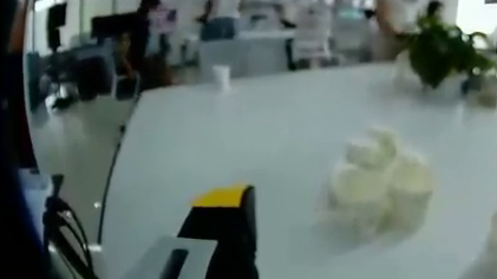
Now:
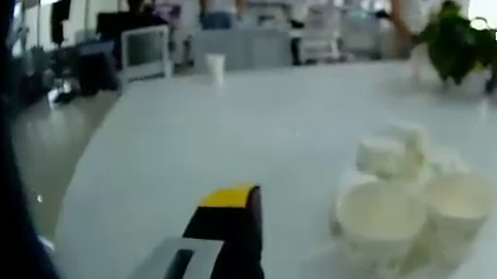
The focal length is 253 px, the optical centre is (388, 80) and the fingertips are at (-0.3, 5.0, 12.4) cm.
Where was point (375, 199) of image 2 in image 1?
[358, 180]
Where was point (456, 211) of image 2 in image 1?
[410, 188]
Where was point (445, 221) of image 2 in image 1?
[403, 194]
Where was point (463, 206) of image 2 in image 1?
[416, 185]
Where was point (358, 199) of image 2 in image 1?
[347, 179]
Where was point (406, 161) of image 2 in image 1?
[381, 155]
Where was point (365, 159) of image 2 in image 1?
[353, 153]
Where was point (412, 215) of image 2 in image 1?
[381, 190]
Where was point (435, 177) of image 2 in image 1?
[401, 166]
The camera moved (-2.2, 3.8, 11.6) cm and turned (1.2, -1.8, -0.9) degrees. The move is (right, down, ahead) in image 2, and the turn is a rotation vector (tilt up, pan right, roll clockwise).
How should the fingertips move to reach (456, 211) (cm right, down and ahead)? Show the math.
Same point in image 1: (410, 188)
Lens distortion: too large to triangulate
Depth ≈ 18.4 cm
Right of the camera ≈ 5.6 cm
Down from the camera ≈ 10.8 cm
From the fingertips = (right, down, depth) - fingertips = (5.6, 10.8, 18.4) - (-0.3, 5.0, 12.4) = (5.9, 5.8, 6.0) cm
Between the fingers? no
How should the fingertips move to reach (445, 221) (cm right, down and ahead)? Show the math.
Same point in image 1: (403, 194)
Lens distortion: too large to triangulate
Depth ≈ 17.8 cm
Right of the camera ≈ 4.6 cm
Down from the camera ≈ 11.4 cm
From the fingertips = (right, down, depth) - fingertips = (4.6, 11.4, 17.8) - (-0.3, 5.0, 12.4) = (4.9, 6.4, 5.4) cm
Between the fingers? no
